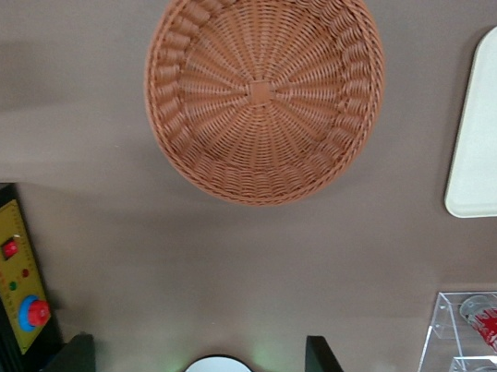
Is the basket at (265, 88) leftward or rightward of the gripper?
right
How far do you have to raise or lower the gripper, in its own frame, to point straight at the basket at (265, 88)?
182 mm up
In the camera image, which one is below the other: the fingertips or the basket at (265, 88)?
the fingertips
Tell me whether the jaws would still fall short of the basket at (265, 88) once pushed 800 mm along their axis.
no
